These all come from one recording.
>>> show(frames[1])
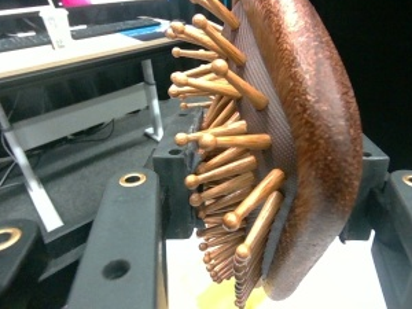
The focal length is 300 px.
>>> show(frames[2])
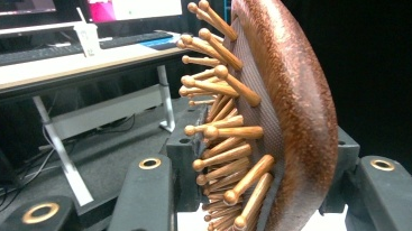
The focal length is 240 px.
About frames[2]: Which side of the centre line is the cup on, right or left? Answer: Left.
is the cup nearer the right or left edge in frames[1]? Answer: Left.
